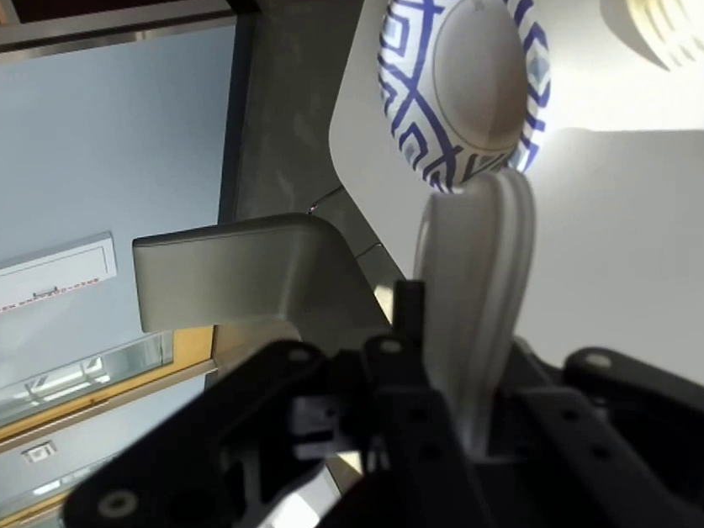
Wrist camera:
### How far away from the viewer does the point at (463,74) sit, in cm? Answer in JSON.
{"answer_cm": 42.3}

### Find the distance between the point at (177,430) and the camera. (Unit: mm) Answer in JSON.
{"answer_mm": 99}

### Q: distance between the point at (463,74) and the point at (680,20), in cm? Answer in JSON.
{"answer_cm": 15.4}

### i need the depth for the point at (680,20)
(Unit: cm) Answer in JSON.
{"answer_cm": 28.9}

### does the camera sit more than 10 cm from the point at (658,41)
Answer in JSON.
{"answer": true}

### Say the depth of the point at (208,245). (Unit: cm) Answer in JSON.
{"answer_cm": 129.7}

